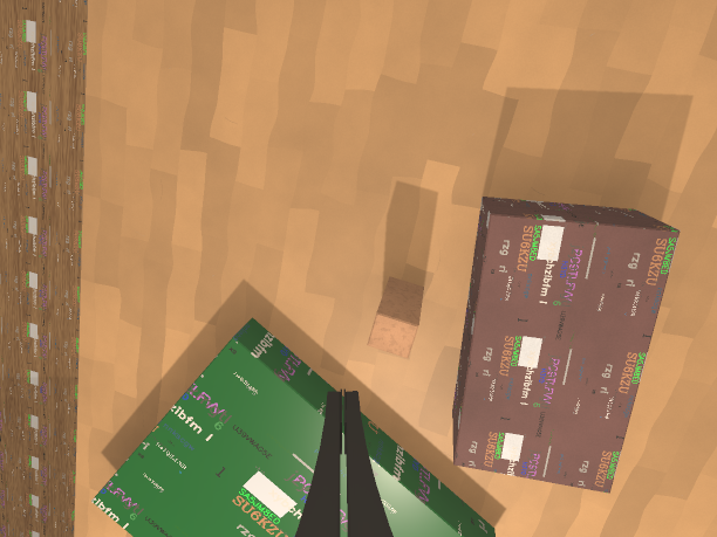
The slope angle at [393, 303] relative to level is 90 deg.
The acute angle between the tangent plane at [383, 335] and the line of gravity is 90 deg.
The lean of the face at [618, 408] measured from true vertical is 90 deg.
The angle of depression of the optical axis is 70 deg.
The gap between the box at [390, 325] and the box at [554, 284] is 30 mm.
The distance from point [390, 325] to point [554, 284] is 89 mm.
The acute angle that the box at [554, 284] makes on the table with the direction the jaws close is 87 deg.
